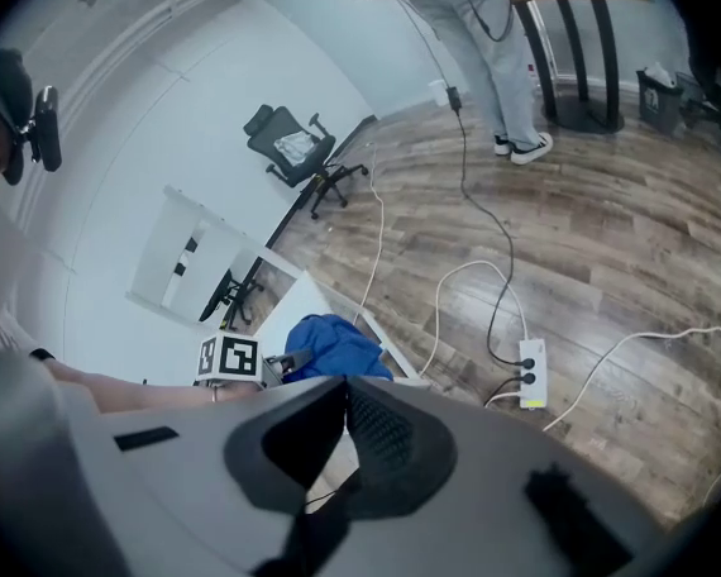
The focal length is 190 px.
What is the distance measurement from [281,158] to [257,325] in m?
1.577

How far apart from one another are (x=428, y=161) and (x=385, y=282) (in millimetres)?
928

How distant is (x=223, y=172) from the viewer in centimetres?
157.0

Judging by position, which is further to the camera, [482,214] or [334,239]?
[334,239]

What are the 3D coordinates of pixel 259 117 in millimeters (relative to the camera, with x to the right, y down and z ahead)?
(-949, -1642, 1287)

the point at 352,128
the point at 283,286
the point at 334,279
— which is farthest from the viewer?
the point at 352,128

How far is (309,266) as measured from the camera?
1414 mm

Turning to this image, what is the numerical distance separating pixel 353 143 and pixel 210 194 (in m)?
1.909

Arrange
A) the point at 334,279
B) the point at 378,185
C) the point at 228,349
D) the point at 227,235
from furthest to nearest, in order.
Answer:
the point at 378,185 > the point at 334,279 > the point at 227,235 > the point at 228,349

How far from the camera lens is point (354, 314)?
963 mm

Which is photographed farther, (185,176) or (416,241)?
(185,176)

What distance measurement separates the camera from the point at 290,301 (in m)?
0.539

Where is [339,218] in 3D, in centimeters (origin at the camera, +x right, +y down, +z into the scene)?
(-16.4, -56.0, 145.1)

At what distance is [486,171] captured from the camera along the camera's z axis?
0.805 meters

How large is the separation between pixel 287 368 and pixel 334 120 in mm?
2978

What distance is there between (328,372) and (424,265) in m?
0.650

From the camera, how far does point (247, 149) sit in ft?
5.298

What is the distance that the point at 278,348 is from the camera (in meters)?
0.486

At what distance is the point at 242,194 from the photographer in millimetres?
1788

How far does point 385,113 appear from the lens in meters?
2.005

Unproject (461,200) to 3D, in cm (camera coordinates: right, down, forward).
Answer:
(50.6, -43.3, 83.9)

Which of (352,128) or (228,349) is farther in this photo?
(352,128)

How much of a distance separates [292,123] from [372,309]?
1845 mm
